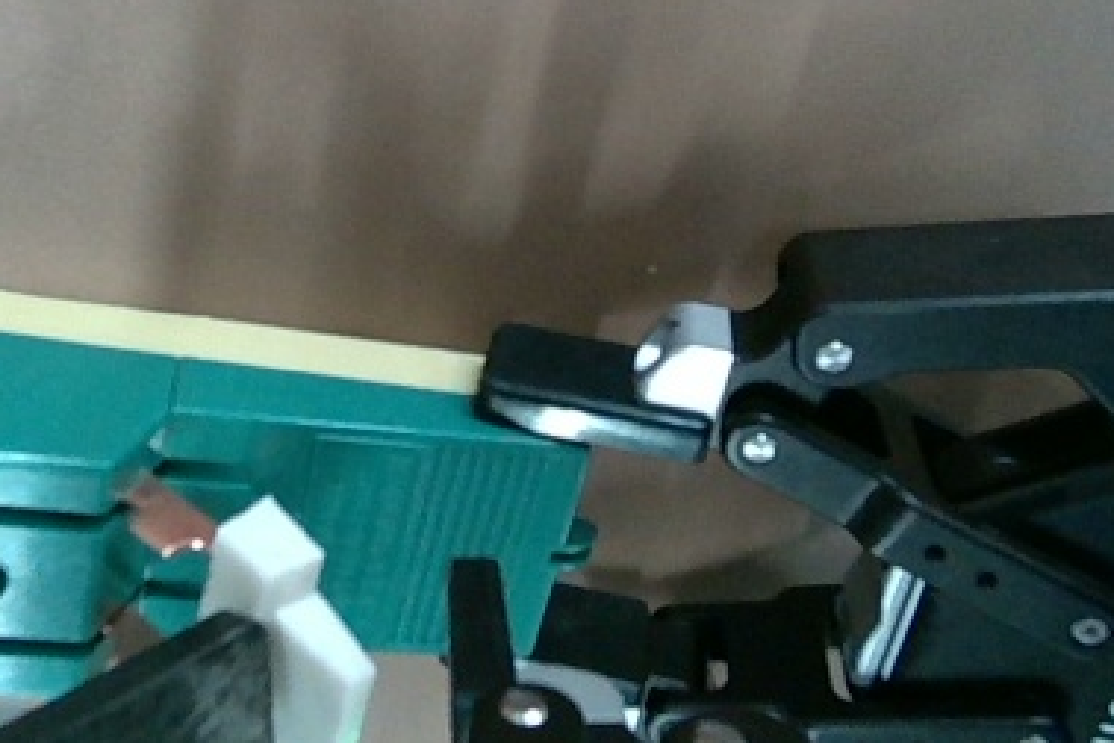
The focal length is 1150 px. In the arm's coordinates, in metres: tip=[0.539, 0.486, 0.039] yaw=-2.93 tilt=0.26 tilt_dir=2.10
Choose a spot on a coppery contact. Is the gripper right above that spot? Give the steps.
Coppery contact: at (178, 526)
Where the gripper would land: (353, 638)
Offset right in the image ~ -0.024 m
Offset up in the image ~ 0.015 m
Image right, in the arm's axes = (cos(yaw), sin(yaw)) = (cos(-2.93), sin(-2.93)) = (-0.978, -0.210)
Image up, in the arm's axes = (-sin(yaw), cos(yaw)) = (0.210, -0.978)
Move = offset right * image right + offset up * image up = -0.024 * (-0.978, -0.210) + 0.015 * (0.210, -0.978) = (0.027, -0.010) m
Goal = tip + move = (0.539, 0.486) + (0.027, -0.010) = (0.566, 0.476) m
Length of the move = sqrt(0.027**2 + (-0.010)**2) = 0.029 m
Lined up (within 0.02 m)? 0.029 >= 0.02, so no
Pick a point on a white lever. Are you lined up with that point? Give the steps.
White lever: at (293, 647)
Where the gripper would land: (353, 638)
Offset right in the image ~ -0.007 m
Offset up in the image ~ 0.013 m
Image right, in the arm's axes = (cos(yaw), sin(yaw)) = (cos(-2.93), sin(-2.93)) = (-0.978, -0.210)
Image up, in the arm's axes = (-sin(yaw), cos(yaw)) = (0.210, -0.978)
Move = offset right * image right + offset up * image up = -0.007 * (-0.978, -0.210) + 0.013 * (0.210, -0.978) = (0.010, -0.011) m
Goal = tip + move = (0.539, 0.486) + (0.010, -0.011) = (0.549, 0.475) m
Length of the move = sqrt(0.010**2 + (-0.011)**2) = 0.015 m
Lined up (within 0.02 m)? 0.015 < 0.02, so yes
